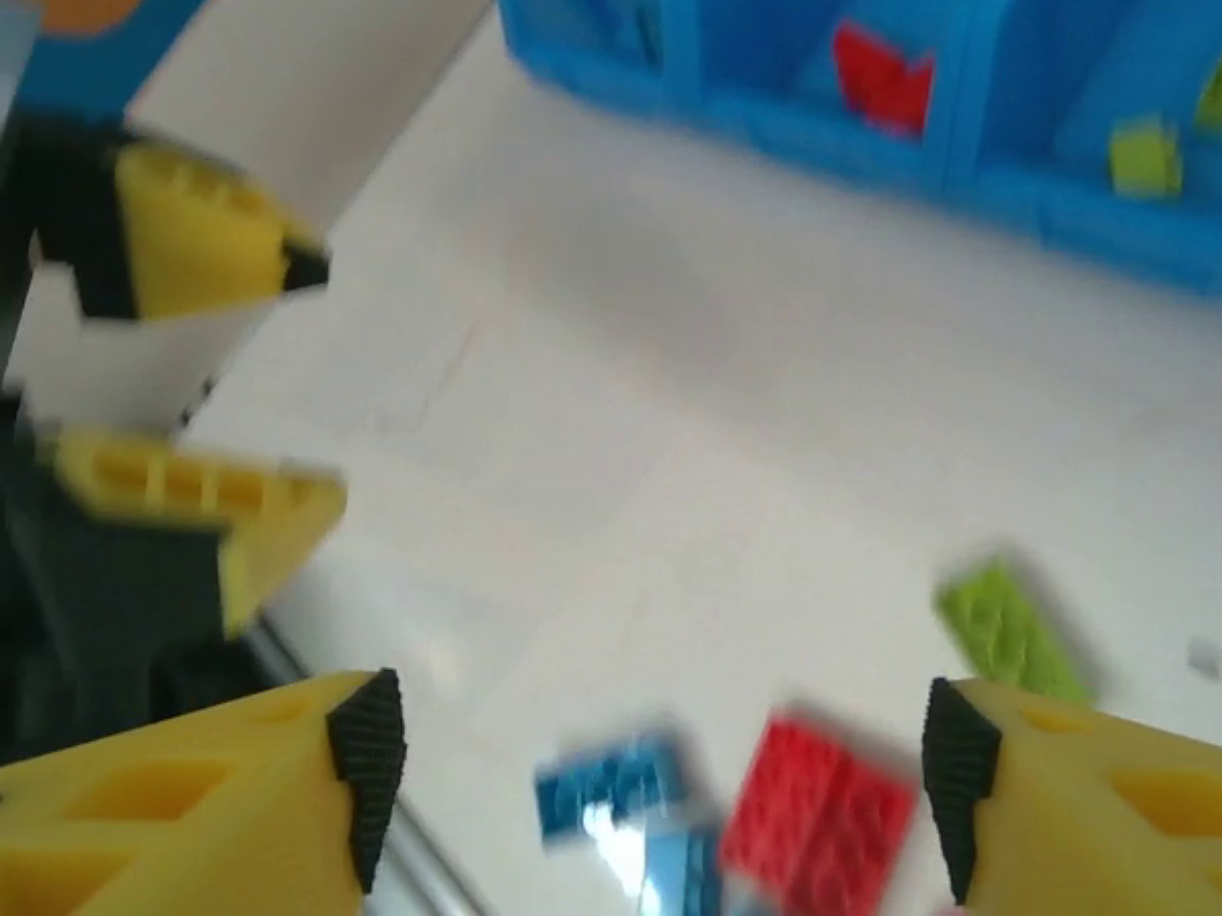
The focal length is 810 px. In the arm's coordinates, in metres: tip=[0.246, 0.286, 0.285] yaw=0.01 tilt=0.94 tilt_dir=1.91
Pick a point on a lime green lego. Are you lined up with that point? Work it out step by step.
Lime green lego: at (1142, 146)
Spot straight below the gripper: (938, 752)
Offset right in the picture ≈ 0.116 m
Offset up in the picture ≈ 0.235 m
Picture right, in the arm's axes = (cos(yaw), sin(yaw)) = (cos(0.01), sin(0.01)) = (1.000, 0.010)
Picture up, in the arm's axes = (-sin(yaw), cos(yaw)) = (-0.010, 1.000)
Move = offset right × picture right + offset up × picture up = 0.116 × (1.000, 0.010) + 0.235 × (-0.010, 1.000) = (0.114, 0.236) m
Target = tip + move = (0.246, 0.286) + (0.114, 0.236) = (0.360, 0.522) m
Distance to move = √(0.114² + 0.236²) = 0.262 m
Lined up (within 0.02 m)? 0.262 ≥ 0.02, so no
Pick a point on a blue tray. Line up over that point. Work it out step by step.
Blue tray: at (1064, 33)
Spot straight below the gripper: (938, 752)
Offset right in the picture ≈ 0.096 m
Offset up in the picture ≈ 0.287 m
Picture right, in the arm's axes = (cos(yaw), sin(yaw)) = (cos(0.01), sin(0.01)) = (1.000, 0.010)
Picture up, in the arm's axes = (-sin(yaw), cos(yaw)) = (-0.010, 1.000)
Move = offset right × picture right + offset up × picture up = 0.096 × (1.000, 0.010) + 0.287 × (-0.010, 1.000) = (0.093, 0.288) m
Target = tip + move = (0.246, 0.286) + (0.093, 0.288) = (0.339, 0.574) m
Distance to move = √(0.093² + 0.288²) = 0.303 m
Lined up already (within 0.02 m)? 0.303 ≥ 0.02, so no
